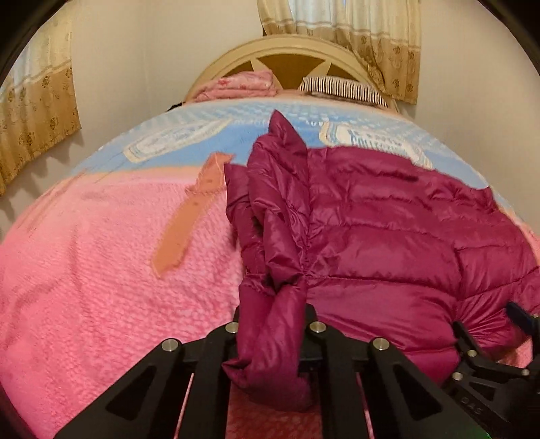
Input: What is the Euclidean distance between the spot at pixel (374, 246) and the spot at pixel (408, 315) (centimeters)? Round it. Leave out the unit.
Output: 5
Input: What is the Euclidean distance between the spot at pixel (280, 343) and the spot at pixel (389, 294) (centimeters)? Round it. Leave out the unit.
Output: 8
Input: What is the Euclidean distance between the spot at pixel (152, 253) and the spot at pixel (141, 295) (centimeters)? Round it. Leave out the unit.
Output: 5
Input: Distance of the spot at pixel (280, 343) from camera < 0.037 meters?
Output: No.
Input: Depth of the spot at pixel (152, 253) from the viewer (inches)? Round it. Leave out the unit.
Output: 8
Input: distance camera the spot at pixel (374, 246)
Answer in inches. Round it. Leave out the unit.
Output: 5
